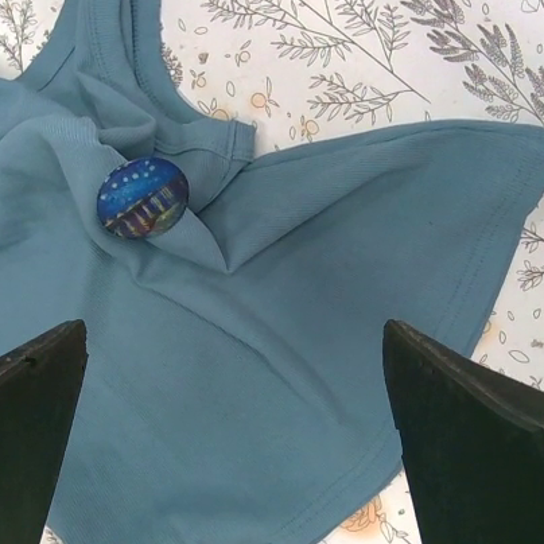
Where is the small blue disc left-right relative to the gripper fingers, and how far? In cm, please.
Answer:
Left: 4.2 centimeters.
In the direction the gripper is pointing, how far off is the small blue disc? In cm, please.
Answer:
9.6 centimeters.
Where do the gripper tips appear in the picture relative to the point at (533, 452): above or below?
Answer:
Above.
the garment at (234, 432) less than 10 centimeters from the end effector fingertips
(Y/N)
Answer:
N.
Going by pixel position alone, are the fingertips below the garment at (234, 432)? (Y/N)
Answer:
N.
